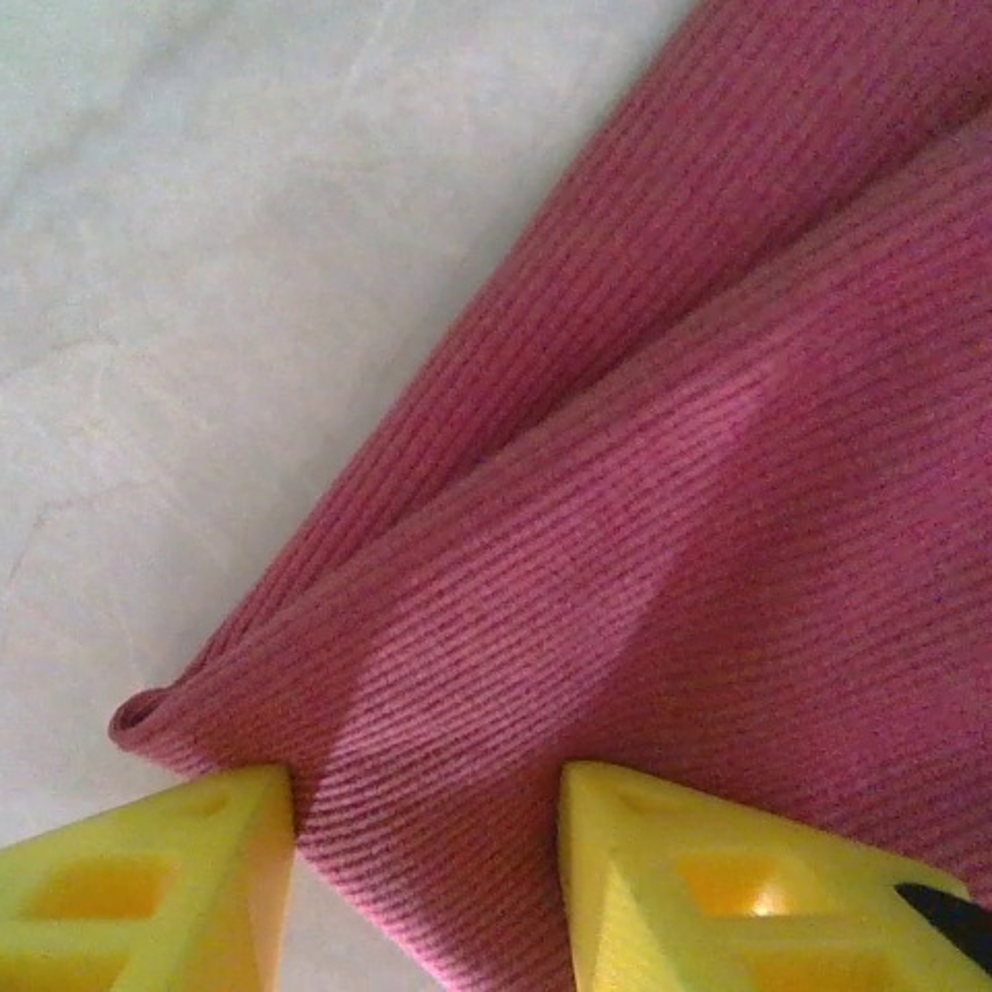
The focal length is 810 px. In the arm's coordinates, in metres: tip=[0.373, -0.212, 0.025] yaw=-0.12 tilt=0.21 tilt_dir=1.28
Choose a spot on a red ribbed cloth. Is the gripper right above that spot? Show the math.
Red ribbed cloth: at (716, 515)
Going straight down, the gripper lands at: (424, 805)
Gap right in the picture: about 0.029 m
Gap up in the picture: about 0.036 m
Picture right, in the arm's axes = (cos(yaw), sin(yaw)) = (cos(-0.12), sin(-0.12)) = (0.993, -0.120)
Picture up, in the arm's axes = (-sin(yaw), cos(yaw)) = (0.120, 0.993)
Move = gap right * picture right + gap up * picture up = 0.029 * (0.993, -0.120) + 0.036 * (0.120, 0.993) = (0.033, 0.032) m
New position = tip + move = (0.373, -0.212) + (0.033, 0.032) = (0.406, -0.180) m
Distance to move = sqrt(0.033^2 + 0.032^2) = 0.046 m
Lined up (within 0.02 m)? 0.046 >= 0.02, so no
